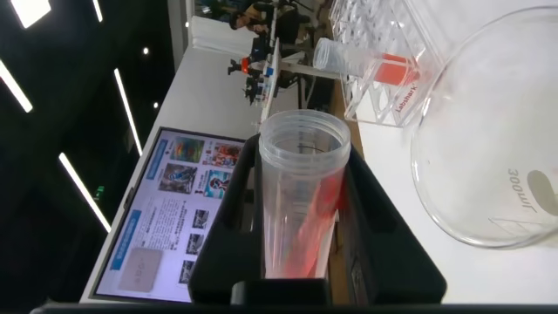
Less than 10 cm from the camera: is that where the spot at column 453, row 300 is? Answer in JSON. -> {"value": false}
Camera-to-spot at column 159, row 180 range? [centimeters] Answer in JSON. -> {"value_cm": 299}
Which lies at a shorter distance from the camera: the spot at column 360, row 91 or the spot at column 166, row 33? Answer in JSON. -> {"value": "spot at column 360, row 91"}
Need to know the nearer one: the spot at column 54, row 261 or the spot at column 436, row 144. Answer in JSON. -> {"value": "spot at column 436, row 144"}
